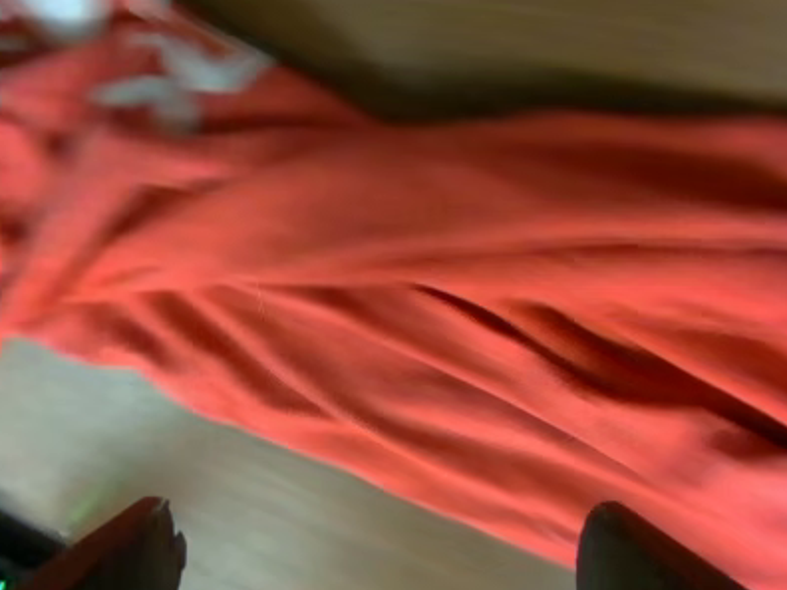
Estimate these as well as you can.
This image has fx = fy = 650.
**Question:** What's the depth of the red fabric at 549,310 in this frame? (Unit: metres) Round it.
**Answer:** approx. 0.21 meters

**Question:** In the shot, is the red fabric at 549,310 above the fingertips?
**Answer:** yes

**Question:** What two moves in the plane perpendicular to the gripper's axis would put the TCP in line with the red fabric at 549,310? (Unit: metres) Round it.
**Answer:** 0.06 meters right and 0.02 meters down

